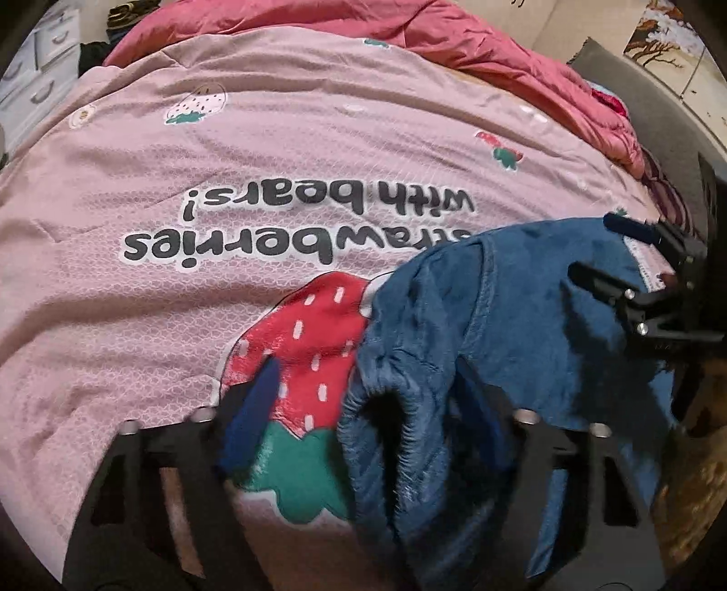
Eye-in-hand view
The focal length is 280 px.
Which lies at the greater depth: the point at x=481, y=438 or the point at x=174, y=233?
the point at x=174, y=233
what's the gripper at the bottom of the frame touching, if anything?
blue denim fabric
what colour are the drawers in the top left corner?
white
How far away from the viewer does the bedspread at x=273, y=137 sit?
165 millimeters
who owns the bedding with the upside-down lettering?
Can't tell who owns it from the photo.
